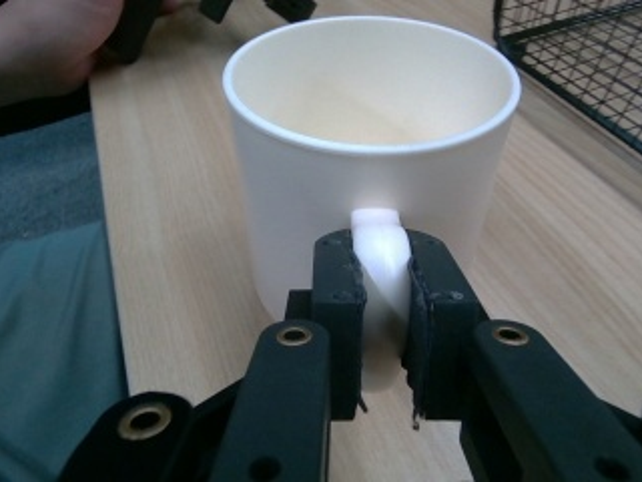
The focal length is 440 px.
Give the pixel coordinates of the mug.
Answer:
(372, 151)

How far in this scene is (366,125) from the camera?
0.563 ft

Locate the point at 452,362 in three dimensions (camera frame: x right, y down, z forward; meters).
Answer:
(0.022, 0.020, 0.072)

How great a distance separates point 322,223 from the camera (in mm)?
101

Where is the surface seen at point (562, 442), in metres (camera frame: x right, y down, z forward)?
(0.027, 0.022, 0.047)

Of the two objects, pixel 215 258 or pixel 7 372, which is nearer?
pixel 215 258

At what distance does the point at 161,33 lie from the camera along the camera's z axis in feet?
1.18

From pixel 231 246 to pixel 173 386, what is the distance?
6.8cm

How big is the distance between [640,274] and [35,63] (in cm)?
35.3

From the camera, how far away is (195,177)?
0.789 ft

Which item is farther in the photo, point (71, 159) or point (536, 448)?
point (71, 159)

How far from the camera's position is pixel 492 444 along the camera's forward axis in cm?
6.3

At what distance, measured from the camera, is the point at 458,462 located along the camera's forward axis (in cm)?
13.8

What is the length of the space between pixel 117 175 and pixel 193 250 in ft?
0.26

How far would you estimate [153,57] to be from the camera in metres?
0.33

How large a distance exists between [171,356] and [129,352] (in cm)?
1.8

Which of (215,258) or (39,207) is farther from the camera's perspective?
(39,207)

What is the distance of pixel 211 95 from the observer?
11.51 inches
